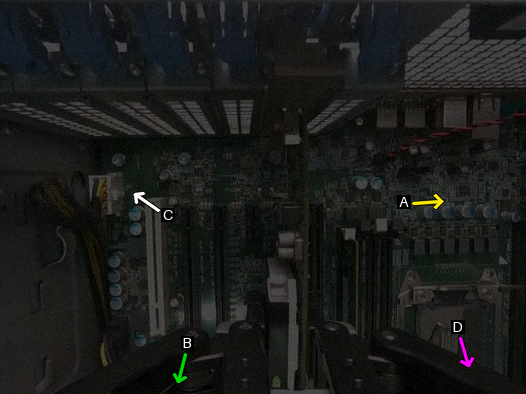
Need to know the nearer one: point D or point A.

Point D.

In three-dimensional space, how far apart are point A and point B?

20.0 cm.

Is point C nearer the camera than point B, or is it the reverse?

Point B.

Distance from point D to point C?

19.0 cm.

